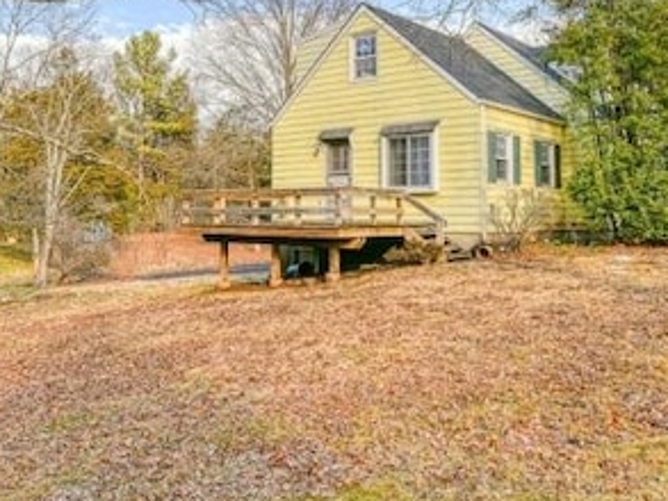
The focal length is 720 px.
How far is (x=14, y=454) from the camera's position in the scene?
5775mm

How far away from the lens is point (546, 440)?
5332 millimetres

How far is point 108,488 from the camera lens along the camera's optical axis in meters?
4.95

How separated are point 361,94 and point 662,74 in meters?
6.47

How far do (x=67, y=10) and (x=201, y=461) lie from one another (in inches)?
652

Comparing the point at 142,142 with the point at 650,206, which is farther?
the point at 142,142

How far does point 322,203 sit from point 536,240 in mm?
4813

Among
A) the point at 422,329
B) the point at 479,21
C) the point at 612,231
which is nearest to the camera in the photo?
the point at 479,21

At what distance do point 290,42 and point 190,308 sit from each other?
23.2 meters

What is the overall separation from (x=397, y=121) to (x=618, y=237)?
5.69m

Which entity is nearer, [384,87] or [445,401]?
[445,401]

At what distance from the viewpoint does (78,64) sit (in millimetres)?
20588

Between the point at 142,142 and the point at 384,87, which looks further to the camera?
the point at 142,142

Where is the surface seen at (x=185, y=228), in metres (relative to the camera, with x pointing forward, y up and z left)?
(14.28, 0.46, 2.95)

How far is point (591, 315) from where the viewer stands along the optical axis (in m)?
8.94

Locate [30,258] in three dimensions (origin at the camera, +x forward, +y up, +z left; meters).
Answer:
(26.59, -0.24, 11.26)

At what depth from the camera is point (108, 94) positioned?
27027 millimetres

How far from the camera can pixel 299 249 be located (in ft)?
55.9

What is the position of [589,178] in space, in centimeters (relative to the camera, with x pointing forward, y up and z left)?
(1626, 165, -566)

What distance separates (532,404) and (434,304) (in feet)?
14.1

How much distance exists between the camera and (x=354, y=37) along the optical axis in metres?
16.0

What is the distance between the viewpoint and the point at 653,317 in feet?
28.3

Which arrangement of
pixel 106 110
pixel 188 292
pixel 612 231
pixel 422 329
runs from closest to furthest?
pixel 422 329, pixel 188 292, pixel 612 231, pixel 106 110
